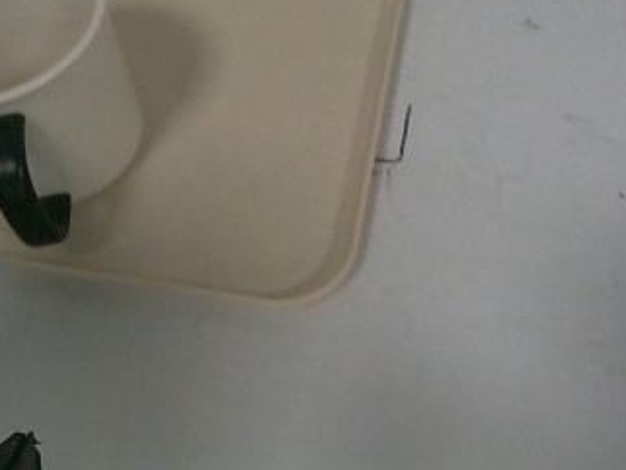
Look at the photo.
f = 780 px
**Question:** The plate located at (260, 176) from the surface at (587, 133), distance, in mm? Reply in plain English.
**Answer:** Measured point to point, the plate located at (260, 176) and the surface at (587, 133) are 157 millimetres apart.

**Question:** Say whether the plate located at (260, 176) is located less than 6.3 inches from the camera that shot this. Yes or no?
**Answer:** No.

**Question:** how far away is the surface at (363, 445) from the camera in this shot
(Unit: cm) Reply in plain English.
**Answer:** The z-distance from the camera to the surface at (363, 445) is 30.4 centimetres.

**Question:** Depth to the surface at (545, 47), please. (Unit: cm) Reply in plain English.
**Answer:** The estimated depth of the surface at (545, 47) from the camera is 40.8 centimetres.

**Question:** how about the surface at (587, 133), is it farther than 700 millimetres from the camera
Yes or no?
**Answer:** No.

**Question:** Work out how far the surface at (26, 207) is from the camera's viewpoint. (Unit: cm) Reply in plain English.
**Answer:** The distance from the camera to the surface at (26, 207) is 29.6 centimetres.

